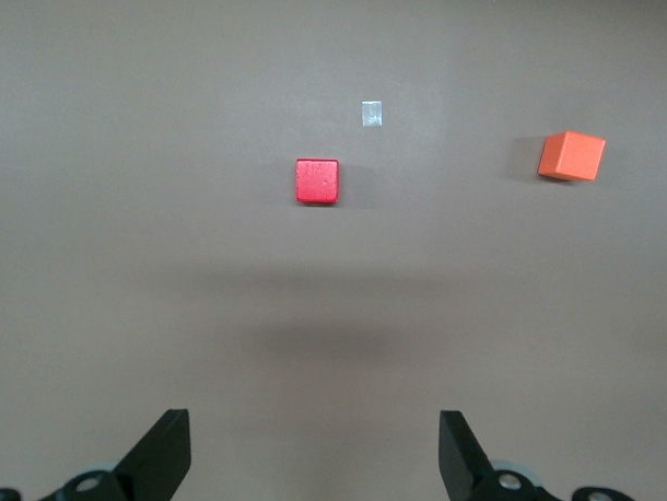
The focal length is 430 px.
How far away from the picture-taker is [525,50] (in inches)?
20.14

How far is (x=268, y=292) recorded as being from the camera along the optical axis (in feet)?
1.847

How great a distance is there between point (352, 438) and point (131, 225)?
417 mm

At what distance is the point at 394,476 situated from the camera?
0.607 metres

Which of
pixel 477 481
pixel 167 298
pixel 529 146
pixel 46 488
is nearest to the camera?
pixel 477 481

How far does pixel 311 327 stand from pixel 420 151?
27.0cm

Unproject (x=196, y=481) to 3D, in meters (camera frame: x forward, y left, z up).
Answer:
(0.609, 0.200, -0.337)

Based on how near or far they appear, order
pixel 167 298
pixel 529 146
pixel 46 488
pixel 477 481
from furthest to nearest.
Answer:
pixel 46 488
pixel 167 298
pixel 529 146
pixel 477 481

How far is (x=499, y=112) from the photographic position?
52.4 cm

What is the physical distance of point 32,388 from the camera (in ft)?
1.927

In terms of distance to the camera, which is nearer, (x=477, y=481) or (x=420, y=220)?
(x=477, y=481)

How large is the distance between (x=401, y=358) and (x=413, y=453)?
14.8cm

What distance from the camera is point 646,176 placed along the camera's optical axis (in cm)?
53.5

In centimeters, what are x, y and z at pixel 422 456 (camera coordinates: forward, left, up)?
(60.1, -12.9, -29.8)

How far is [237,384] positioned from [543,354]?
0.426m

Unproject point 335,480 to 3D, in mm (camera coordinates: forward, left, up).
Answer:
(608, -2, -336)

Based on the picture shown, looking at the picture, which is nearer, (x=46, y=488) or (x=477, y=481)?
(x=477, y=481)

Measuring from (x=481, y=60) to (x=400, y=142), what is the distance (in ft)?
0.451

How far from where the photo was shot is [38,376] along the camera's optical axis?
584 millimetres

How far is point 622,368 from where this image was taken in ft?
1.897

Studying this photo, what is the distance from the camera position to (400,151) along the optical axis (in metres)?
0.533

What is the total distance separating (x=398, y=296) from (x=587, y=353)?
0.279 m
